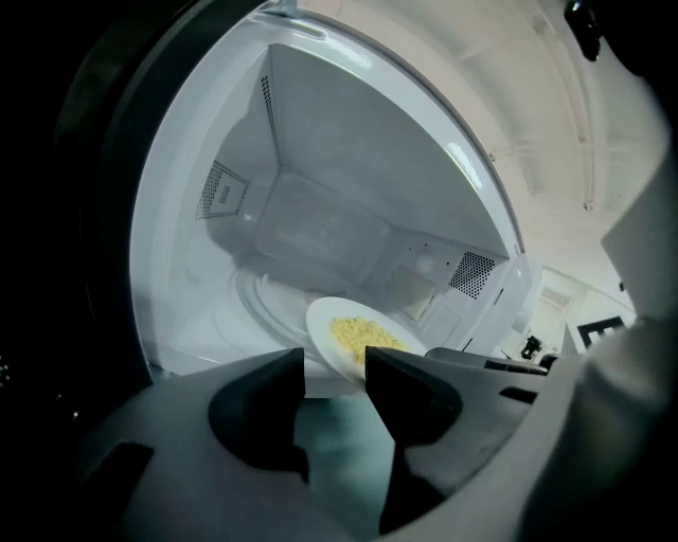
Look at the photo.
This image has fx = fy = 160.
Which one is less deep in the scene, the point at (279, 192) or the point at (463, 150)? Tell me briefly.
The point at (463, 150) is closer.
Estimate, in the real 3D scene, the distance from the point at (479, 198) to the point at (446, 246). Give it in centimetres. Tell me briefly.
~15.3 cm
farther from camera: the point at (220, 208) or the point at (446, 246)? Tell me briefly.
The point at (446, 246), by depth.
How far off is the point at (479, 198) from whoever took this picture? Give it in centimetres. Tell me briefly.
Looks like 9.1 cm.
